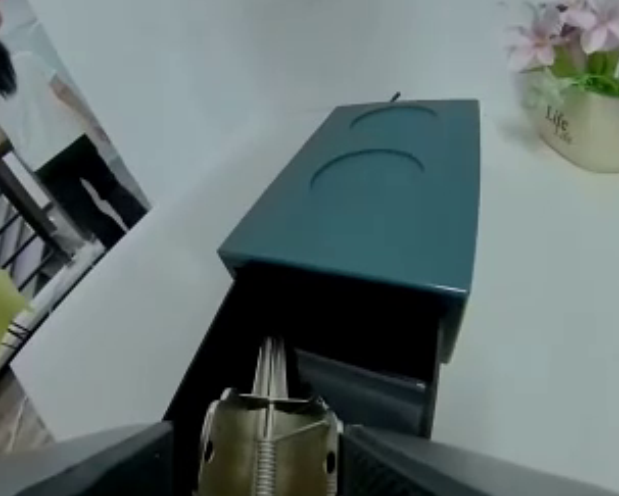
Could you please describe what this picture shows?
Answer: A gripper reaches into the open drawer of a dark teal box on a white surface, with a pot of pink flowers to the right and a person partly visible in the background at left.
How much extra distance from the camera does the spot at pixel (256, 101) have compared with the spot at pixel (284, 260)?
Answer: About 41.0 cm.
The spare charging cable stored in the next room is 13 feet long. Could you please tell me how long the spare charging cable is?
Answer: 13 feet
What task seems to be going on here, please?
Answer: Reaching into or operating a drawer
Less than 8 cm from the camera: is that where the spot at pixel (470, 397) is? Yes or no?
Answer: No.
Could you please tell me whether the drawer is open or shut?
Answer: The drawer is open.
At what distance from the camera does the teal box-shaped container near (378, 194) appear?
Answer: About 20.3 cm.
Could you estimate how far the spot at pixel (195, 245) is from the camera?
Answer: About 35.5 cm.
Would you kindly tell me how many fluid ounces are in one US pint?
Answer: There are 16 US fluid ounces in one US pint.
